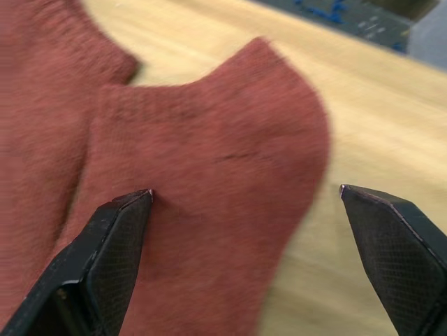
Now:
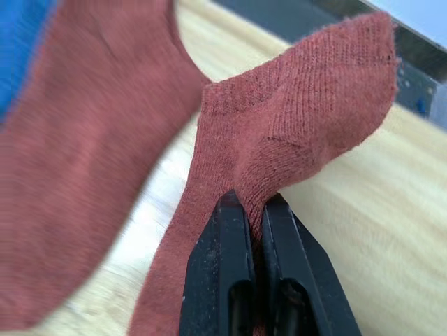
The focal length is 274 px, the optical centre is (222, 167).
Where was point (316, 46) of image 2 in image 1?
moved
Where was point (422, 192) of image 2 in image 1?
[421, 145]
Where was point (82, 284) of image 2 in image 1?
out of view
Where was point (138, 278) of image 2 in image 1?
hidden
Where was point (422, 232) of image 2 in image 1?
[428, 195]
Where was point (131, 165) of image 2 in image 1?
[43, 184]
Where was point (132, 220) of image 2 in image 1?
hidden
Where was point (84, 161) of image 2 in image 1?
out of view
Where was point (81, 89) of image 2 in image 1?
out of view
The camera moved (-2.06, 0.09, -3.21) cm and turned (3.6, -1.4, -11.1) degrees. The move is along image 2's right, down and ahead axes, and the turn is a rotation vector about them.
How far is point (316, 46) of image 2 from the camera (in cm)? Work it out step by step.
Same point in image 1: it moved, so can't triangulate
Depth by eye ≈ 7.4 cm
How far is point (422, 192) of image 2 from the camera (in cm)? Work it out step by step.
Same point in image 1: (421, 145)
Lens distortion: small
Without the rotation = (421, 145) rotated by (-3.6, 1.4, 11.1) degrees = (431, 202)
Parallax in y = 202 − 192 = 10 px
Pixels from centre = 202 − 167 = 35 px
Depth = (focal length × move down − pixels from centre × move ahead) ÷ parallax = (274 × 0.09 − 35 × (-3.21)) ÷ 10 = (24.66 − (-112.35)) ÷ 10 = 137.01 ÷ 10 = 13.7 cm
